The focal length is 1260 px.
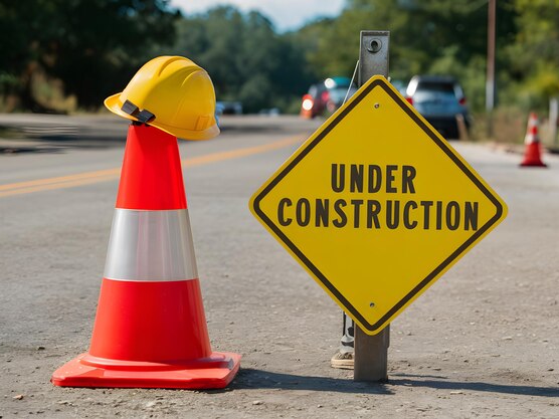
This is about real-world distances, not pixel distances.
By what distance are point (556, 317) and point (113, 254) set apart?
9.24 ft

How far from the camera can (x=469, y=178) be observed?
5.03 metres

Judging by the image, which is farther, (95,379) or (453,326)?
(453,326)

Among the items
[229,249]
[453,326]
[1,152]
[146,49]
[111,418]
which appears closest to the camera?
[111,418]

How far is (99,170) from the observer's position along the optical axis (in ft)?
61.8

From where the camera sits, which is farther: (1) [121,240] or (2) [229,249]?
(2) [229,249]

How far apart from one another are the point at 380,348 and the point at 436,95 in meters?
27.2

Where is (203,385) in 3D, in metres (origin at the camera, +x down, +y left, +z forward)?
(0.71, 0.30, 5.04)

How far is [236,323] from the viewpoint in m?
6.67

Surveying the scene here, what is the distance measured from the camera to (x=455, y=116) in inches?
1266

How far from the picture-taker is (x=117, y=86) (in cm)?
5939

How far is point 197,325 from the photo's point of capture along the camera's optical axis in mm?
5251

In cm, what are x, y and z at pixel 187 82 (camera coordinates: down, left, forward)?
(-54, 39, 534)

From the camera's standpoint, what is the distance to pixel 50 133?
113 ft

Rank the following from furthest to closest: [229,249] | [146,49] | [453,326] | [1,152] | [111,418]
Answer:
[146,49], [1,152], [229,249], [453,326], [111,418]

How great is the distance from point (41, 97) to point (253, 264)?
46348 mm

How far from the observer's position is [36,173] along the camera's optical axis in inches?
711

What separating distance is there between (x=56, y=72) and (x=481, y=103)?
20.2 m

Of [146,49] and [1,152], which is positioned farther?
[146,49]

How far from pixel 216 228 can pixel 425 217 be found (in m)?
6.20

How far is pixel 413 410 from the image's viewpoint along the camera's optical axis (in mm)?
4761

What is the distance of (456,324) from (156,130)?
228 centimetres

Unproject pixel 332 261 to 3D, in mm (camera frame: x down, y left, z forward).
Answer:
(213, -215, 5109)
